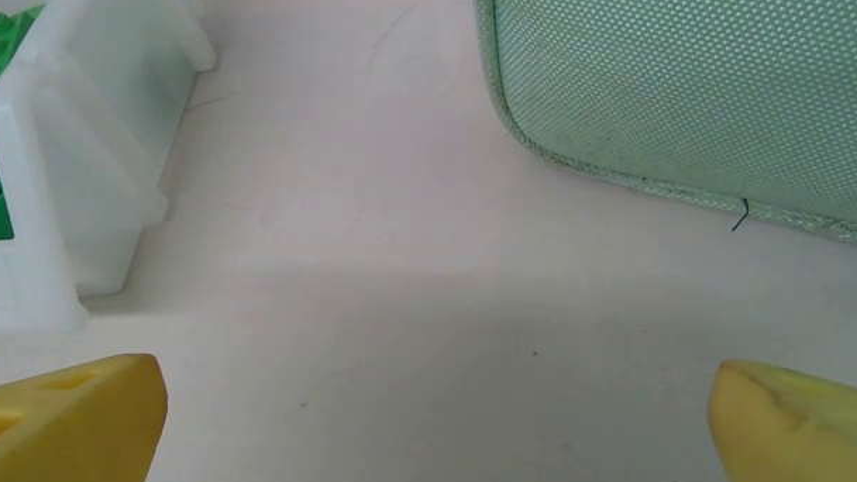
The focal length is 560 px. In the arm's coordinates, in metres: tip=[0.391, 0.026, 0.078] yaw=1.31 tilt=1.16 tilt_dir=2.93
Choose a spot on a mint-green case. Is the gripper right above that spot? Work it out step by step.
Mint-green case: at (687, 4)
Where the gripper would land: (467, 475)
Error right in the picture ≈ 0.062 m
Error up in the picture ≈ 0.084 m
Picture right, in the arm's axes = (cos(yaw), sin(yaw)) = (cos(1.31), sin(1.31)) = (0.258, 0.966)
Picture up, in the arm's axes = (-sin(yaw), cos(yaw)) = (-0.966, 0.258)
Move = error right * picture right + error up * picture up = 0.062 * (0.258, 0.966) + 0.084 * (-0.966, 0.258) = (-0.065, 0.082) m
Goal = tip + move = (0.391, 0.026) + (-0.065, 0.082) = (0.326, 0.108) m
Distance to move = sqrt((-0.065)^2 + 0.082^2) = 0.105 m
Lined up (within 0.02 m)? 0.105 >= 0.02, so no
